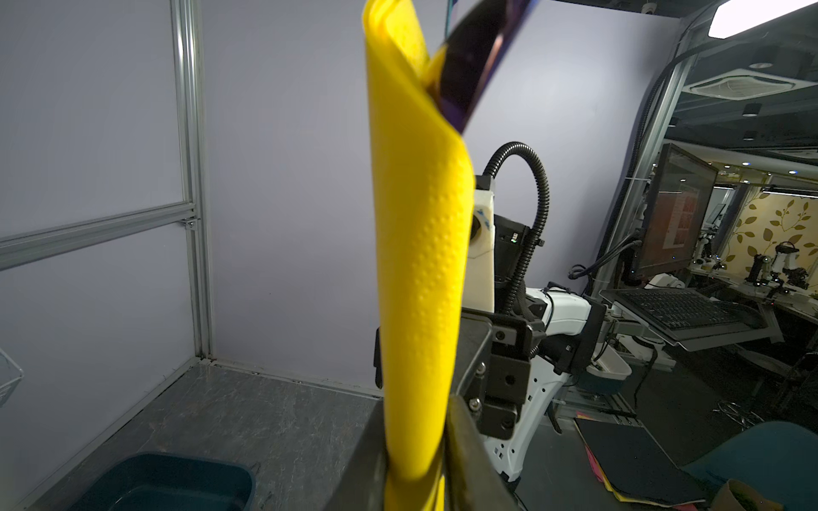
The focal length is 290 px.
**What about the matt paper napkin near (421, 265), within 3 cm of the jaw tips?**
nope

